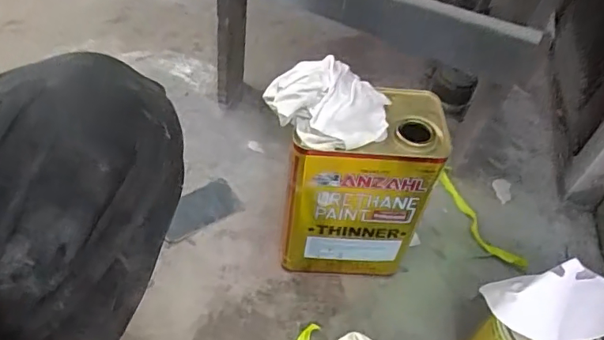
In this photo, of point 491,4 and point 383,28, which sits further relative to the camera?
point 491,4

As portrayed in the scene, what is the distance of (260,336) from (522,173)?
0.532 metres

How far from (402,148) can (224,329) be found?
0.327m

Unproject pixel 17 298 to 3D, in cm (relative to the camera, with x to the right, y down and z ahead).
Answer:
(-19.0, 8.6, 33.5)

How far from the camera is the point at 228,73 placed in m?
0.937

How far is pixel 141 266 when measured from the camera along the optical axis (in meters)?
0.421

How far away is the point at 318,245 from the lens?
651 millimetres

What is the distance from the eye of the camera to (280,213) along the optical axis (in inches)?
30.89

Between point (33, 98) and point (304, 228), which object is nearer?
point (33, 98)

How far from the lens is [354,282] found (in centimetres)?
70.6

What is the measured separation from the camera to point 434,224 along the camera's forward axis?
81.0 centimetres

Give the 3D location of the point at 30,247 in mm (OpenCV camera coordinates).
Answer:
(-167, 47, 309)

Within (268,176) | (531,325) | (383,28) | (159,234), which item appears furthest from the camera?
(268,176)

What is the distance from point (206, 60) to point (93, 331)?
2.382ft

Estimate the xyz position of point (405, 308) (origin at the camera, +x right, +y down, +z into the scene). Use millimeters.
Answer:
(141, 188, 682)

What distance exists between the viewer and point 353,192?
57.3cm

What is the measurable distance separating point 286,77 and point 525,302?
348mm

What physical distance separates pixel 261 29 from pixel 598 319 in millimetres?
813

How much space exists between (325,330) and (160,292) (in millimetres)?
224

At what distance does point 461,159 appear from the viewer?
2.735ft

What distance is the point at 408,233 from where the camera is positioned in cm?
63.2

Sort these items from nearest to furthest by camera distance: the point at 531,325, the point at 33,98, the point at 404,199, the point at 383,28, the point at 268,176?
1. the point at 33,98
2. the point at 531,325
3. the point at 404,199
4. the point at 383,28
5. the point at 268,176

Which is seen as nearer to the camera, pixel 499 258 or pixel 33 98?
pixel 33 98
